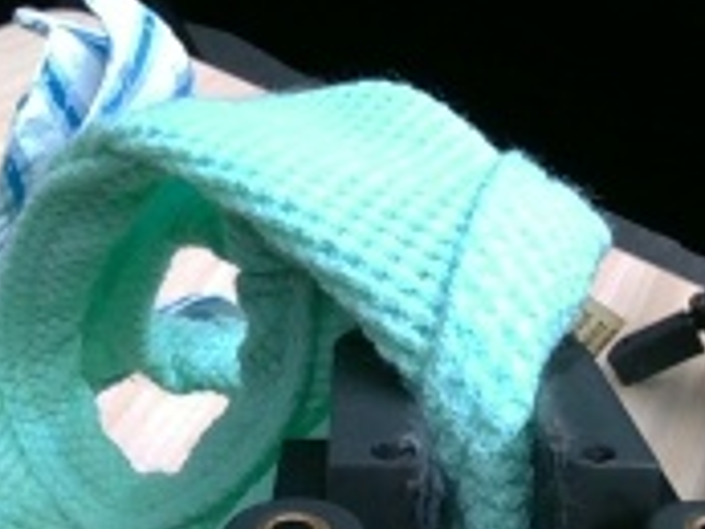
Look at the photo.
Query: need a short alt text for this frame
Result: Close-up of a mint green knit-textured fabric looping up from a robot gripper, with a blue and white cloth behind it.
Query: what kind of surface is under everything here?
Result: It's a light surface that looks like pale wood, with a black area beyond it.
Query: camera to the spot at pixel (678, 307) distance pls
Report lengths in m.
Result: around 0.456 m
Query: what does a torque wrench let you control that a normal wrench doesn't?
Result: How tightly a fastener is turned
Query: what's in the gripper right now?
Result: The black jaws are pinching part of a mint green textured cloth.
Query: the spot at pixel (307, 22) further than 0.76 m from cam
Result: yep
